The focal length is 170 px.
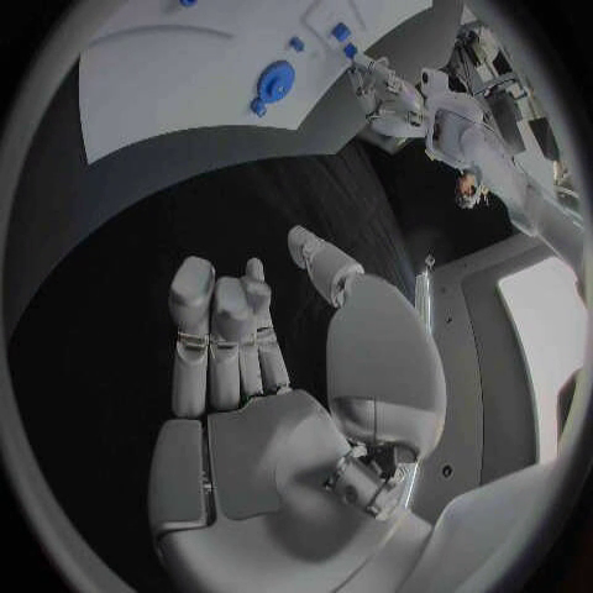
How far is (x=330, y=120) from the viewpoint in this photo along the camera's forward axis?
0.38 m

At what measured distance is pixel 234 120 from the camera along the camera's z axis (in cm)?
19.5

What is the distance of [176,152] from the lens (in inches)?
6.72

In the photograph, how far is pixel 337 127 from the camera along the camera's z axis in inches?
17.45

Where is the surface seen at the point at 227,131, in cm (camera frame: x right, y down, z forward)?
(-10.4, -21.5, 21.0)

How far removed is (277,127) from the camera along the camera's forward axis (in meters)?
0.28

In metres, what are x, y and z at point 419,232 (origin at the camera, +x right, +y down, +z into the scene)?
(2.320, -0.912, 2.418)

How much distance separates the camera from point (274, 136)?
0.31m

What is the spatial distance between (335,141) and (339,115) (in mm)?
196

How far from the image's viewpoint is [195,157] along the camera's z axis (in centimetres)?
21.0

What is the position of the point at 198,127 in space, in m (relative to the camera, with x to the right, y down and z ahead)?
(-0.128, -0.185, 0.163)

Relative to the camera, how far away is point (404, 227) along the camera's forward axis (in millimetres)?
2531

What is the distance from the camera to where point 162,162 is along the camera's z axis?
0.539ft
